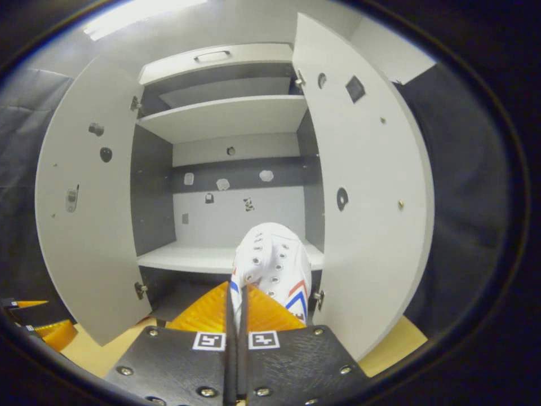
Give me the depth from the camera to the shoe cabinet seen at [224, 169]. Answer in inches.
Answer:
26.5 in
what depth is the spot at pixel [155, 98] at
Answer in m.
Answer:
0.458 m
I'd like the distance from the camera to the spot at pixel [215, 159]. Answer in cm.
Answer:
67.0 cm
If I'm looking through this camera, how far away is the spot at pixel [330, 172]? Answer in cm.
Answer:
33.9 cm
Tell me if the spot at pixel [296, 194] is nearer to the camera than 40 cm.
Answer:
Nope
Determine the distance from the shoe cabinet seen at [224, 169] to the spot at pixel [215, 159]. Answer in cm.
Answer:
6.1 cm
